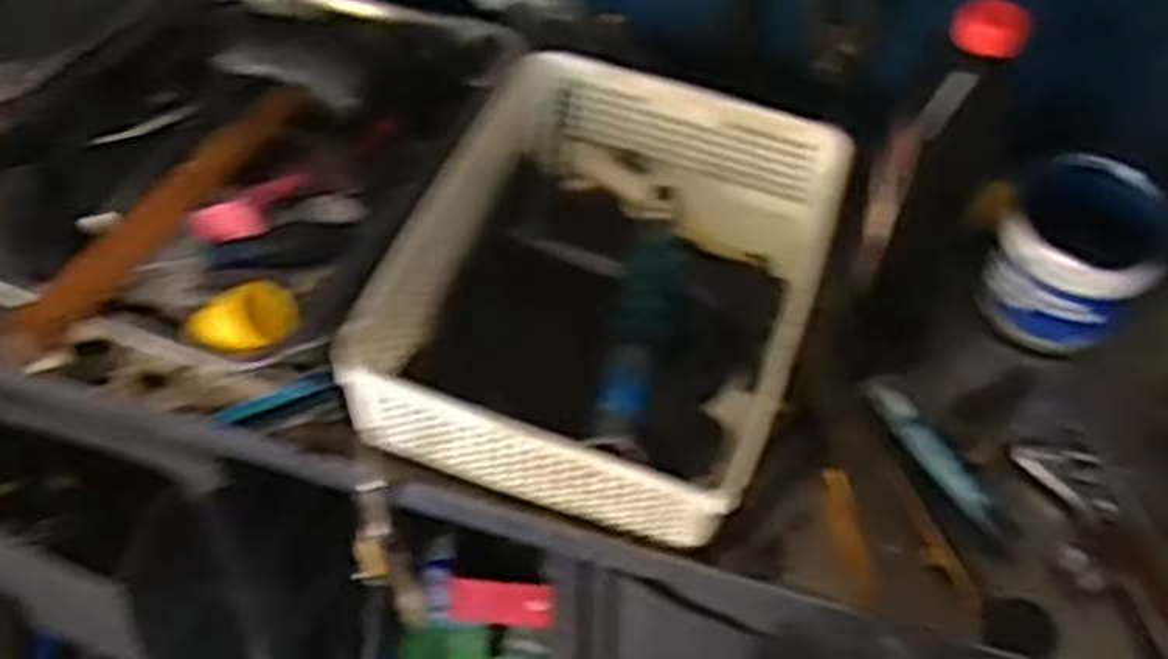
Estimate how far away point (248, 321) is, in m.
0.649
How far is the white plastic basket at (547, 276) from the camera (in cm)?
76.6
